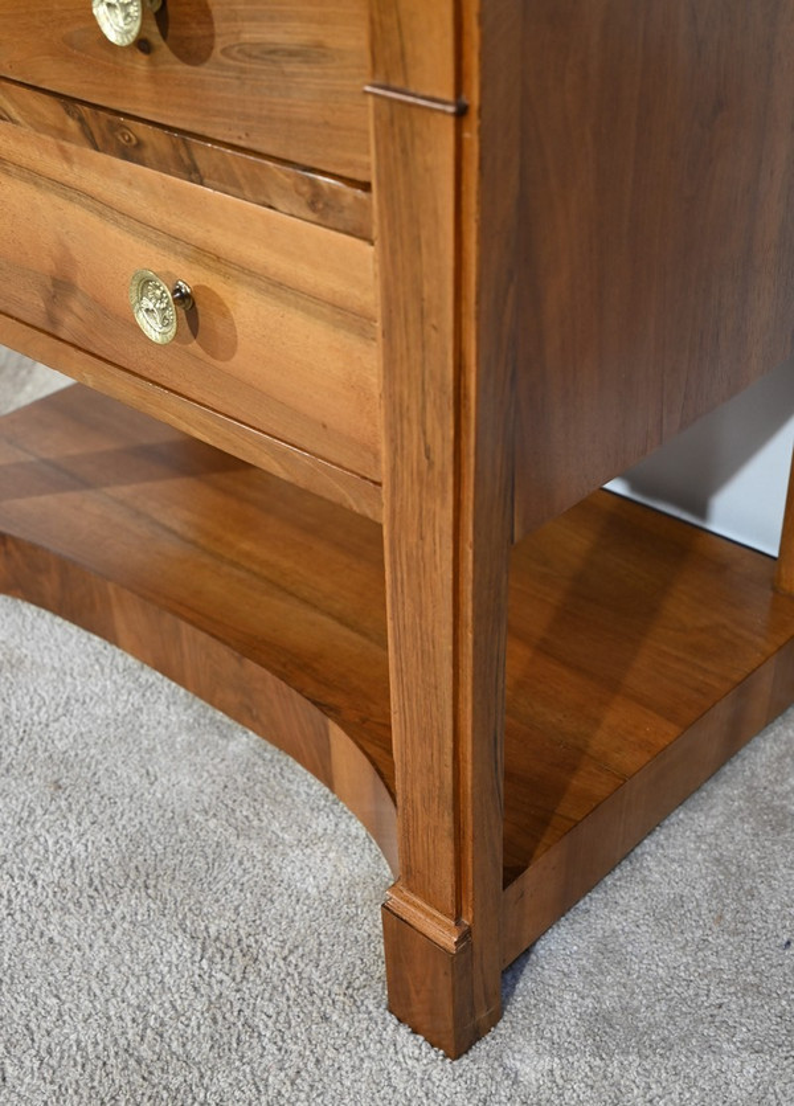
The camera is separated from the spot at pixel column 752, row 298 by 45 inches.
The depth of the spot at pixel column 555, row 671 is 53 inches.
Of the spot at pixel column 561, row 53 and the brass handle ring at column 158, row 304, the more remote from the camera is the brass handle ring at column 158, row 304.
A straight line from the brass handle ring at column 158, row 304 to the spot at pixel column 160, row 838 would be 16 inches long.
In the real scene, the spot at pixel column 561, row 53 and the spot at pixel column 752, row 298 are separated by 10 inches, point to point.
